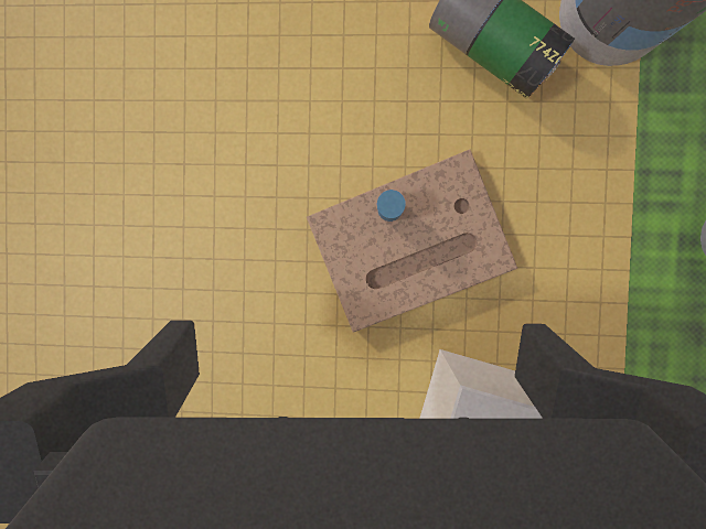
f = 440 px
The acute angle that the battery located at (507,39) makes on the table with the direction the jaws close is 36 deg.
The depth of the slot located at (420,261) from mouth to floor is 0.5 cm.
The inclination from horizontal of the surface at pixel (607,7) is 90 deg.
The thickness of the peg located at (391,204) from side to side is 1.1 cm.
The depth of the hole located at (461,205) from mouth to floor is 0.4 cm.
